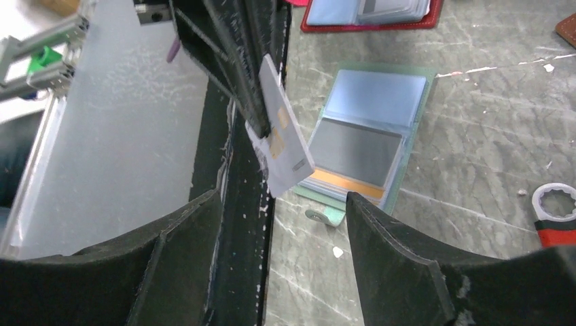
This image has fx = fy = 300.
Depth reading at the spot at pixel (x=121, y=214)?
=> 42.4 centimetres
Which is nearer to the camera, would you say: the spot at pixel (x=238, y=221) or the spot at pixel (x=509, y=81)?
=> the spot at pixel (x=509, y=81)
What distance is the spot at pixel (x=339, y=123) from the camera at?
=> 30.3 centimetres
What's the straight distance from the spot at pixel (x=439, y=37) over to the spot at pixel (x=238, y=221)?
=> 29.1 centimetres
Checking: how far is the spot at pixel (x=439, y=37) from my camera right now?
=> 29.8 centimetres
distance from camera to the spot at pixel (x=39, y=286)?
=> 4.6 centimetres
